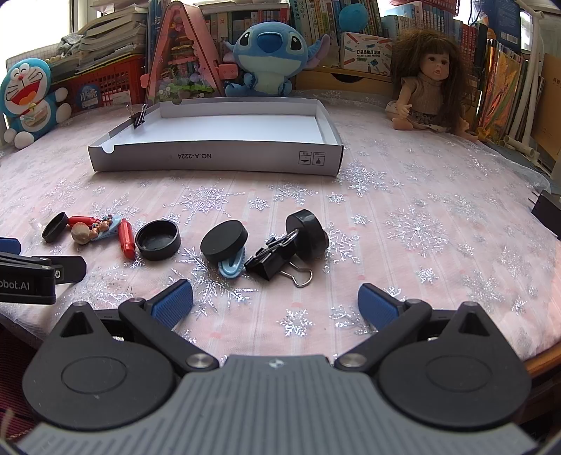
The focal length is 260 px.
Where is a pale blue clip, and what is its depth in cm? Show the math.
Position in the image: (231, 266)
Edge pixels: (220, 274), (245, 258)
Span in pixels = √((245 − 220)² + (274 − 258)²) = 30 px
Actual span ≈ 1.9 cm
Depth = focal length × actual span ÷ span in pixels = 260 × 1.9 ÷ 30 = 16.5 cm
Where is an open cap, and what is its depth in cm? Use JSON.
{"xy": [158, 240], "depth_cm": 18.0}
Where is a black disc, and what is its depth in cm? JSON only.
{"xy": [224, 242], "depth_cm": 16.4}
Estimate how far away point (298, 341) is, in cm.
13.1
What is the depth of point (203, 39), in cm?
42.5
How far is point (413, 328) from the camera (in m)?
0.069
